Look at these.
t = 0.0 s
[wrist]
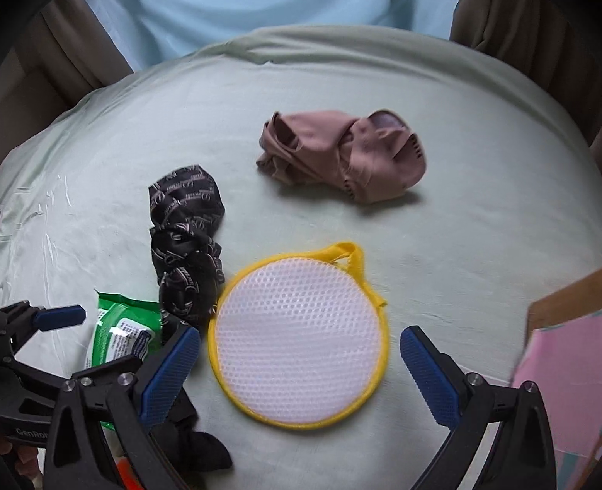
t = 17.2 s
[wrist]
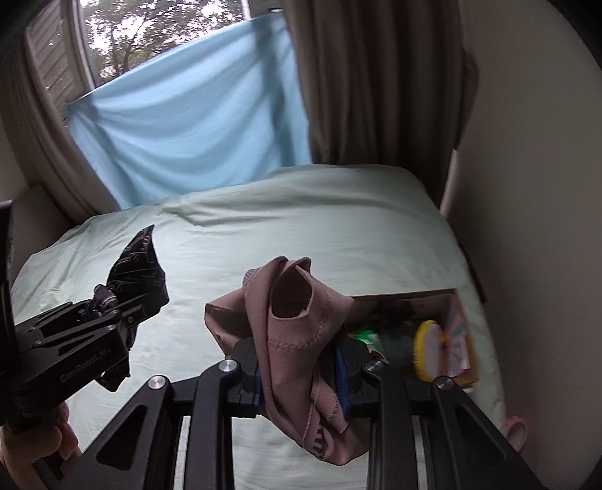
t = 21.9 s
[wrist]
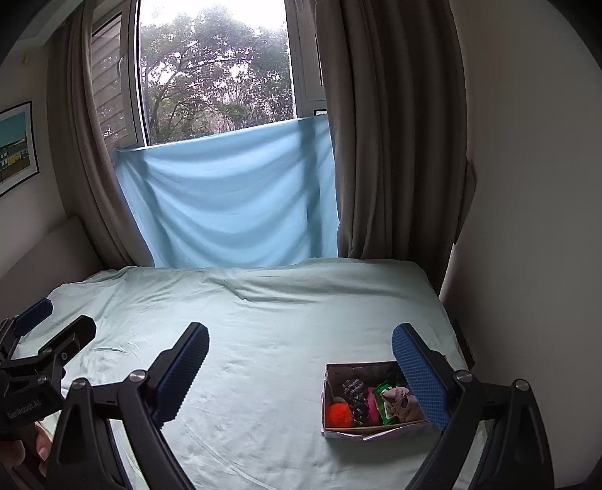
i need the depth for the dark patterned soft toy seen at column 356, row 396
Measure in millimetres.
Looks like 444 mm.

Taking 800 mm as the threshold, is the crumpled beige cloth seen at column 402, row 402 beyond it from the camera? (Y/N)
N.

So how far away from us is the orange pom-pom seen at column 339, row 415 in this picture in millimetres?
419 mm from the camera.

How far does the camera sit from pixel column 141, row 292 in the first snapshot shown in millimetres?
Roughly 161 mm.

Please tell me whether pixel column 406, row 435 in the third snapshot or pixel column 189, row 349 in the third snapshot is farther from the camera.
Pixel column 406, row 435 in the third snapshot is the more distant one.

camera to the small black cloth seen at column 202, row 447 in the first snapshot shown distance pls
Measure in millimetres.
100 mm or so.

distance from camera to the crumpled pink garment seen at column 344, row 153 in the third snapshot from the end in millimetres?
156 mm, roughly.

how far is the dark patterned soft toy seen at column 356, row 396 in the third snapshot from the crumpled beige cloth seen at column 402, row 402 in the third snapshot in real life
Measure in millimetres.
That's roughly 107 mm.

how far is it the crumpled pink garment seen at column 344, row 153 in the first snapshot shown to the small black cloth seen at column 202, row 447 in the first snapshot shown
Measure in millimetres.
About 222 mm.

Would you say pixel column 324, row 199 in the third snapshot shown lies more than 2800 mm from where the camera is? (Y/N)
N.

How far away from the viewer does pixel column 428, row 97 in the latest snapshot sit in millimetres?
679 mm from the camera.

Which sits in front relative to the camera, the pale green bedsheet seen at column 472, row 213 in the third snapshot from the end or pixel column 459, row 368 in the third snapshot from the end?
Pixel column 459, row 368 in the third snapshot from the end sits closer.

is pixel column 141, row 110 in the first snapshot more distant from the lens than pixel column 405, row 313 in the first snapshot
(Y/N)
Y.

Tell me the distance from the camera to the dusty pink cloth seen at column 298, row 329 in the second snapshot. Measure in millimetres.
Maybe 86 mm.

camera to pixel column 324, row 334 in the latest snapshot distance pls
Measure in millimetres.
Roughly 707 mm.

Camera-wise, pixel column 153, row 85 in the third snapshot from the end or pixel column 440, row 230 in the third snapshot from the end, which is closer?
I'd say pixel column 440, row 230 in the third snapshot from the end.

